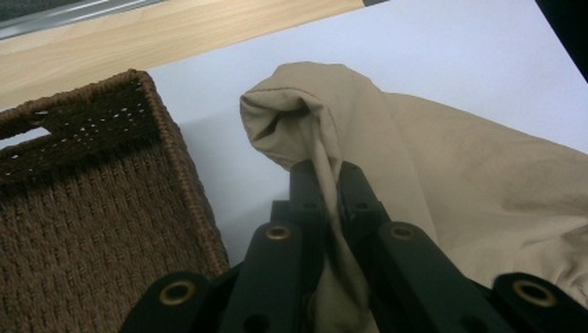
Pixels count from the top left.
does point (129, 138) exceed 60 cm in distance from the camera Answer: No.
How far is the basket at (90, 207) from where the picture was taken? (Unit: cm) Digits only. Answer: 31
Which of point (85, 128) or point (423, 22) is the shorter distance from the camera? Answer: point (85, 128)
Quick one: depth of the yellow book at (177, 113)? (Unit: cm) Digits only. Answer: No yellow book in this image.
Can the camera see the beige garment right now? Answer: Yes.
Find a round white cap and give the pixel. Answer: No round white cap in this image.
